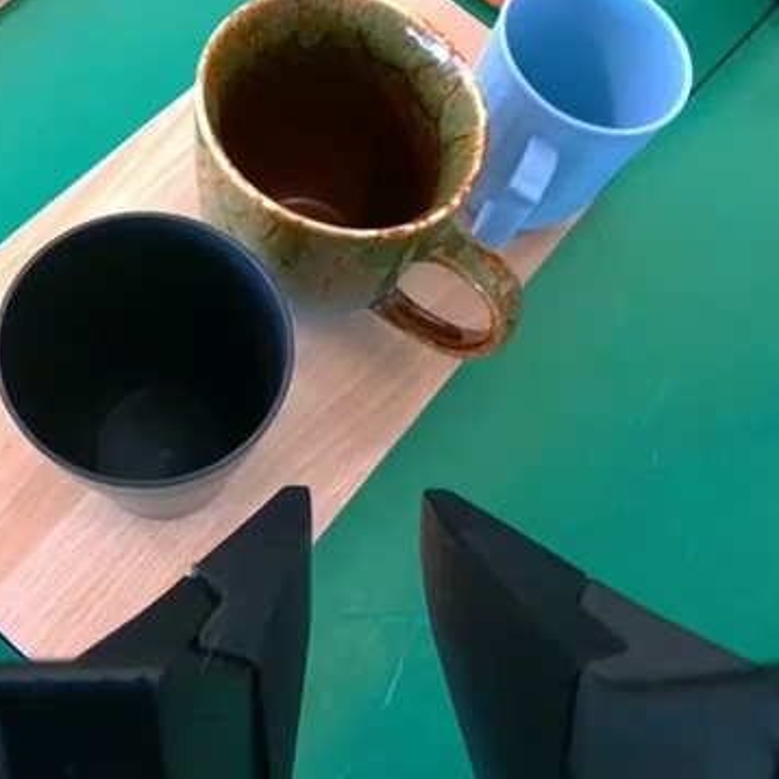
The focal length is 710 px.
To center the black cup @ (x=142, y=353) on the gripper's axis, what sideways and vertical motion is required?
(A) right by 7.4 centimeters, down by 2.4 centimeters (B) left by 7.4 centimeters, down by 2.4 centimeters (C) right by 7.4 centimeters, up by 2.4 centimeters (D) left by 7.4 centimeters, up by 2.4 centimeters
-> (B)
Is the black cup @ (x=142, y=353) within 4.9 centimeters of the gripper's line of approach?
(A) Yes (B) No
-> (B)
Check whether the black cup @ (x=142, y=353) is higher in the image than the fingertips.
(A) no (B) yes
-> (B)
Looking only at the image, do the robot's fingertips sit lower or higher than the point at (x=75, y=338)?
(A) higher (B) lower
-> (B)
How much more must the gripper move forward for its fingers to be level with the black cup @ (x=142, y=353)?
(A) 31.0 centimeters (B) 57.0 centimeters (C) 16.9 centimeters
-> (C)
